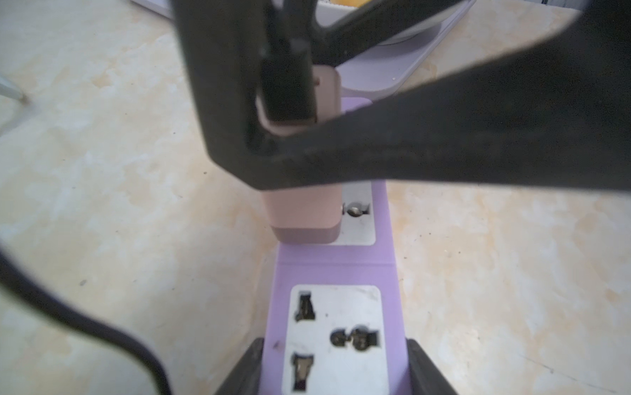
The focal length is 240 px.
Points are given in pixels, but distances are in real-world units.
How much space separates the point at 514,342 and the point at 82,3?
0.465 metres

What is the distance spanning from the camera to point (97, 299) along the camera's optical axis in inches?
4.37

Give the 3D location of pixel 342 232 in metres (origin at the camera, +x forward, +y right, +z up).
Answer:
(0.096, 0.011, -0.013)

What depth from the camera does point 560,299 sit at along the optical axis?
0.363 feet

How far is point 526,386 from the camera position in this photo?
9.3 cm

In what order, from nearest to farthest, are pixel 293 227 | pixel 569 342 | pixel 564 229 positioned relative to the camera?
pixel 293 227 < pixel 569 342 < pixel 564 229

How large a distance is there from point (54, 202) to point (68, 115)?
0.076 metres

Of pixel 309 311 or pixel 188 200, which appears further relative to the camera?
pixel 188 200

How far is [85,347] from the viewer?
10.1cm

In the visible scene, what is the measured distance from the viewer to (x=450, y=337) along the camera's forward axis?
102 mm

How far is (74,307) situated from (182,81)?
0.536 feet

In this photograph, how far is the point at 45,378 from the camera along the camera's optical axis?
0.095 metres

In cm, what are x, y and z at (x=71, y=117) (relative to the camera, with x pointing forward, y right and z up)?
(17.7, -17.4, 5.3)

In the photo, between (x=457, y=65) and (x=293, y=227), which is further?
(x=457, y=65)

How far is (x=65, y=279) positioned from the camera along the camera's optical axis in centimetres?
11.6

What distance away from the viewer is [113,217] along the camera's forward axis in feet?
0.440

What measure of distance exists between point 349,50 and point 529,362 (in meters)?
0.139

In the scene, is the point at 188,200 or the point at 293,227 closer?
the point at 293,227

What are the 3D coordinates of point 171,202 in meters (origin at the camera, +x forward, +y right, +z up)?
(0.139, -0.083, -0.003)

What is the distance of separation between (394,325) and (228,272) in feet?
0.263

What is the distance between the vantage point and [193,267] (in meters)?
0.119

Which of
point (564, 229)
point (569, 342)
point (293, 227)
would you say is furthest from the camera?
point (564, 229)

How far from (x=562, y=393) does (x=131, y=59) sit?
13.69 inches
